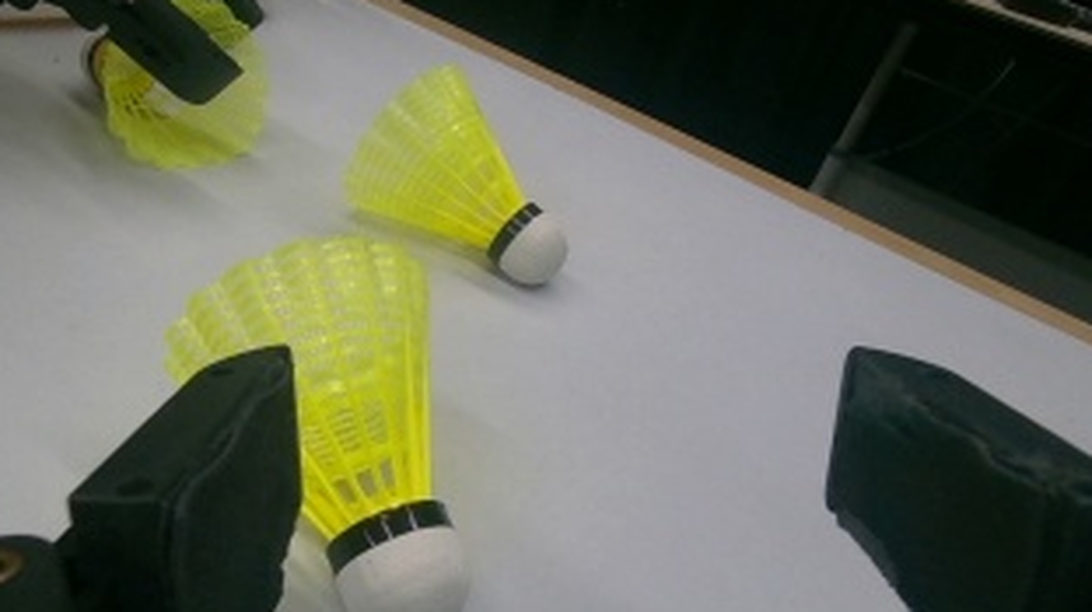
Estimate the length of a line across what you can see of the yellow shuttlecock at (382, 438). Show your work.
Physical span ≈ 7.5 cm
Edge pixels: (253, 261), (461, 546)
Span in pixels = √((461 − 253)² + (546 − 261)²) = 353 px
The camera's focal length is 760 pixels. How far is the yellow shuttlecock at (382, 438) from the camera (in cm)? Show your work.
Depth = focal length × physical span ÷ span in pixels = 760 × 7.5 ÷ 353 = 16.1 cm
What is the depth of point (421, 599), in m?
0.146
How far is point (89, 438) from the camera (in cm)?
18.2
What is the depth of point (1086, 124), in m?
1.352
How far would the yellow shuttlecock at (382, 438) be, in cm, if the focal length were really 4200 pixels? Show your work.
Depth = focal length × physical span ÷ span in pixels = 4200 × 7.5 ÷ 353 = 89.2 cm
